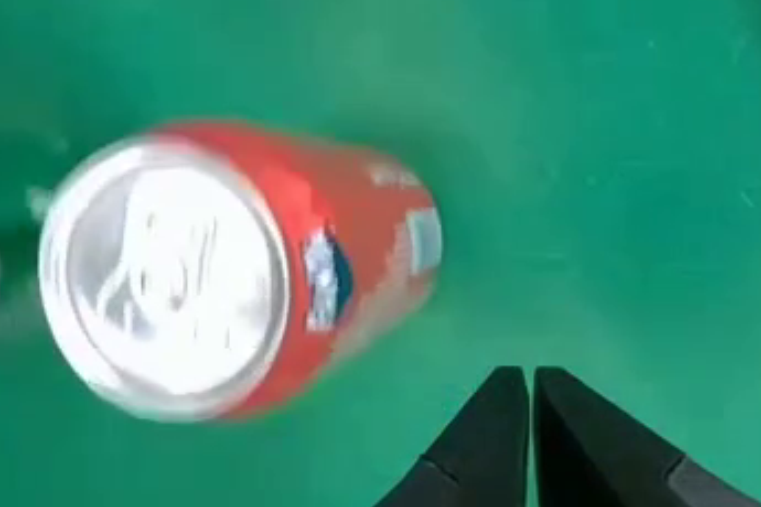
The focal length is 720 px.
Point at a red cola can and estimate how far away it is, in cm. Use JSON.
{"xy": [243, 239], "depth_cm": 13.7}
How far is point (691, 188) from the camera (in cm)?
23.7
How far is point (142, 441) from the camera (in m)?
0.284
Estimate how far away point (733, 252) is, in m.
0.237
